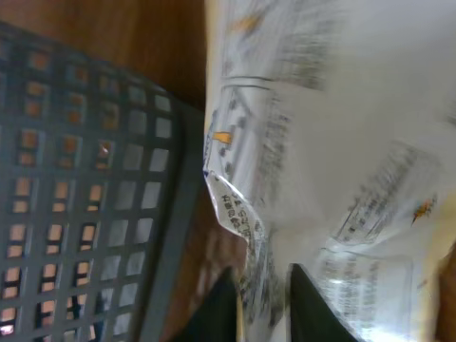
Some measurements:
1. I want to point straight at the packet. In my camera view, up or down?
up
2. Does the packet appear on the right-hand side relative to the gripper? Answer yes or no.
Yes
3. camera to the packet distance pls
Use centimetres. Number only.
12.5
